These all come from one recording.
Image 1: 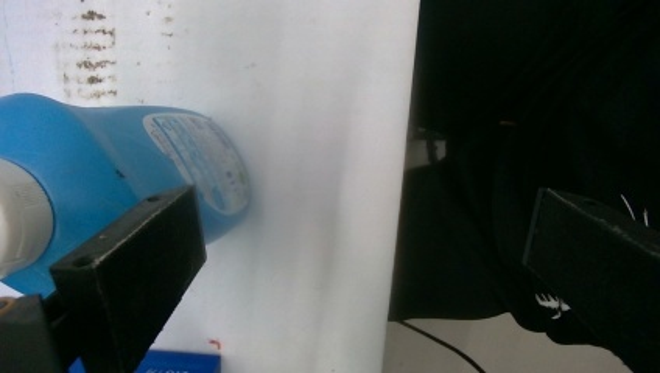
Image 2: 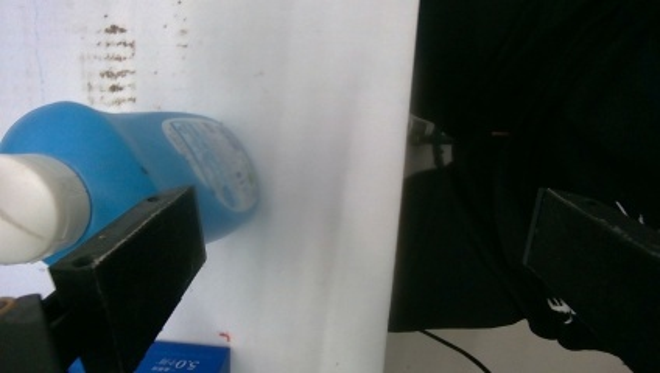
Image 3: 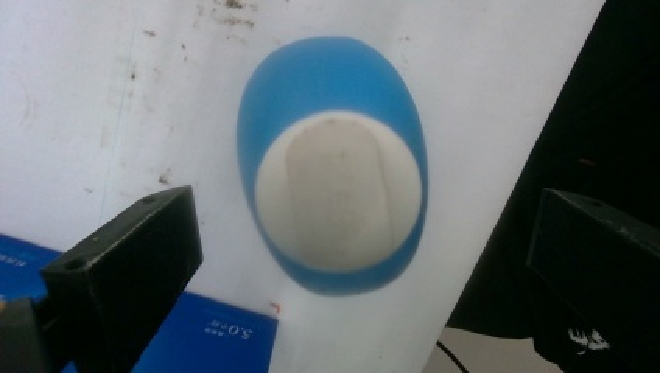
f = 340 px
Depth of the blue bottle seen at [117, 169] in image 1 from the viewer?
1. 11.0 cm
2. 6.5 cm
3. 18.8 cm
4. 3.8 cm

1.

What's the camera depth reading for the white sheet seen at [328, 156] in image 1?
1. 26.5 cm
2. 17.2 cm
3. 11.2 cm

1.

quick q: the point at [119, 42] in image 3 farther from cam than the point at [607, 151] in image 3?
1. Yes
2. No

2.

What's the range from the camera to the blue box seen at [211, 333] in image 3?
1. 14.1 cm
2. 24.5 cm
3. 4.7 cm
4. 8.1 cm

2.

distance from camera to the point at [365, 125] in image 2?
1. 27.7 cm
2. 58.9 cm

1.

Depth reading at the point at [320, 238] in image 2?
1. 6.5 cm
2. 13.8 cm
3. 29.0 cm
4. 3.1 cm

3.

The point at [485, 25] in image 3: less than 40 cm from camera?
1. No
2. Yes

2.

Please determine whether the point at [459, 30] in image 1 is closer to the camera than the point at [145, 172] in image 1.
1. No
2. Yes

1.

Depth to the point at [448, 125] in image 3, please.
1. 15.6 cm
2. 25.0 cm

2.

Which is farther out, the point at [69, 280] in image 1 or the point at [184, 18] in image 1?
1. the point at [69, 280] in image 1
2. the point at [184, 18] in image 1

2.

